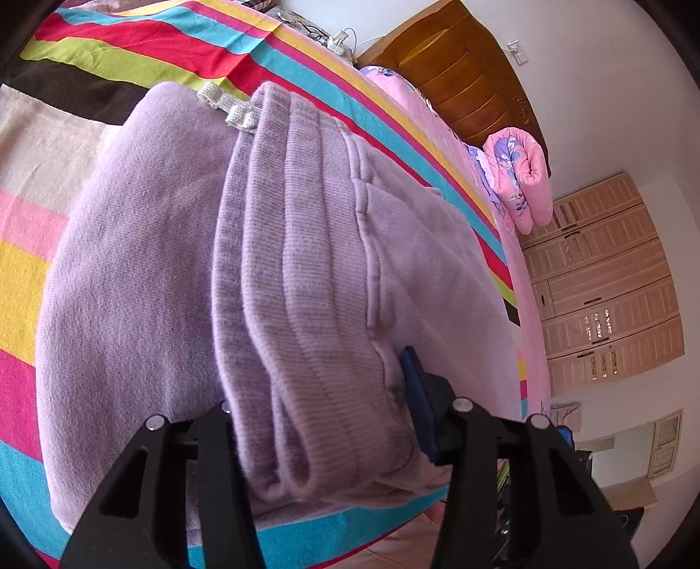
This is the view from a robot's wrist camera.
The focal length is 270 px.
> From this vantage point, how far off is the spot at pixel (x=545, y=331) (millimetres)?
2161 mm.
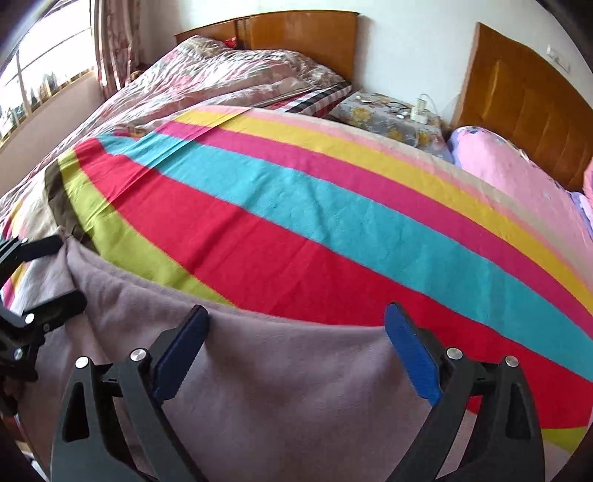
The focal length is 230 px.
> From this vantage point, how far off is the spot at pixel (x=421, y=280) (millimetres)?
139 mm.
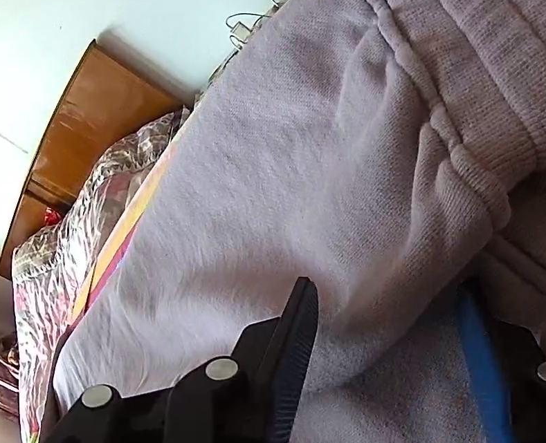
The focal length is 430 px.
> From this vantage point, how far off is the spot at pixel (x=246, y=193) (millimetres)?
184 mm.
